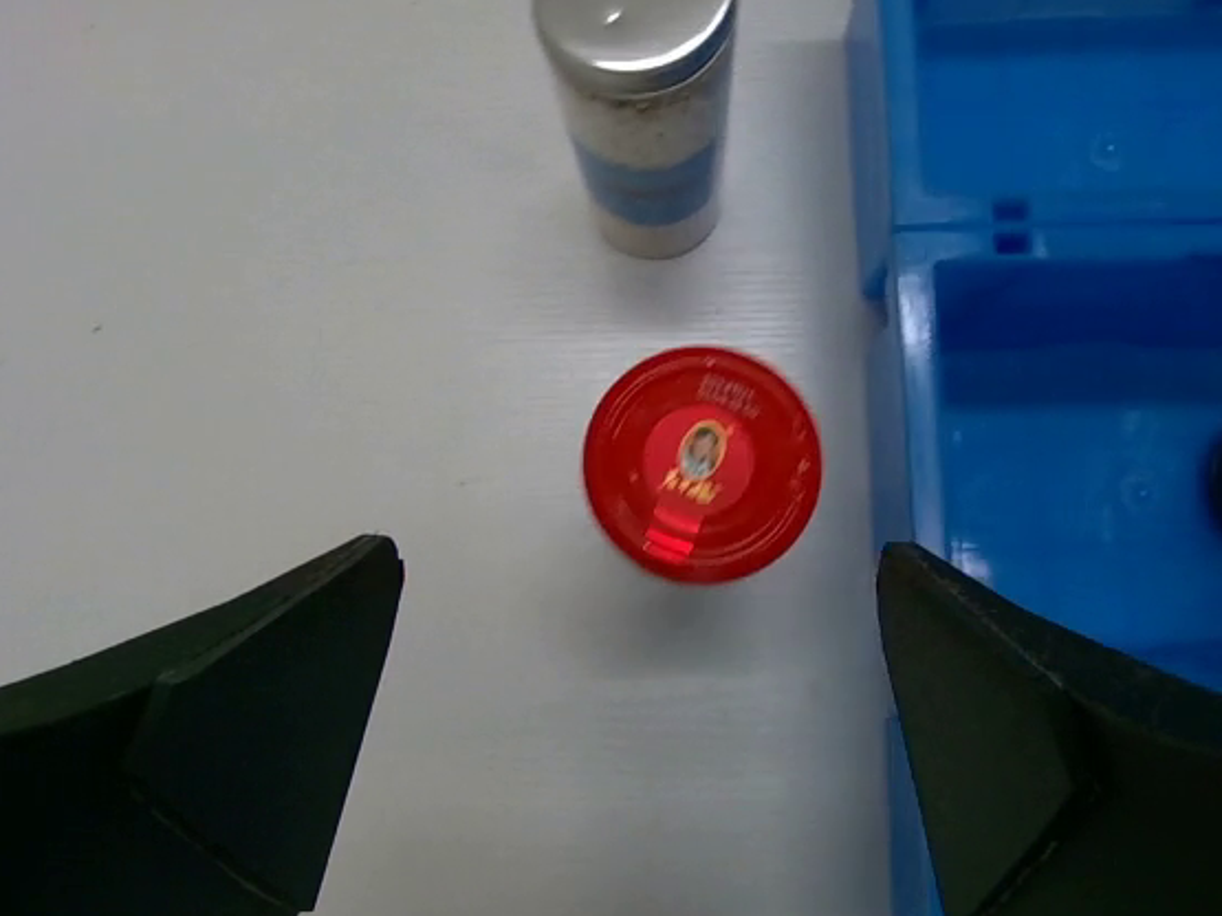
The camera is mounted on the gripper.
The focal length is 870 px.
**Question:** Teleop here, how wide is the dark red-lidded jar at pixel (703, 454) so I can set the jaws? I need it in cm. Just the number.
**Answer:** 6.4

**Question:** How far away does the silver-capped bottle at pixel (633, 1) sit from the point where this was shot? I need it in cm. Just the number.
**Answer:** 23.5

